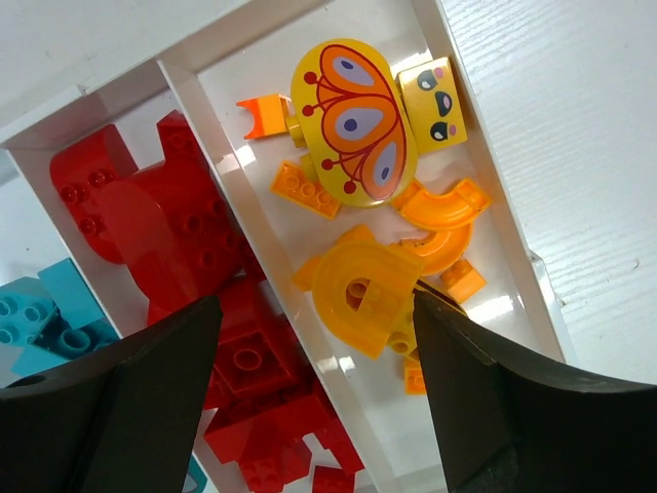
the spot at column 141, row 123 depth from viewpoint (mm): 192
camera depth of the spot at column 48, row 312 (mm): 202
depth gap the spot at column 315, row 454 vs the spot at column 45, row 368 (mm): 55
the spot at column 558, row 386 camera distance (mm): 62
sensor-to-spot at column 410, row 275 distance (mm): 164
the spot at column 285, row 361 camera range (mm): 192
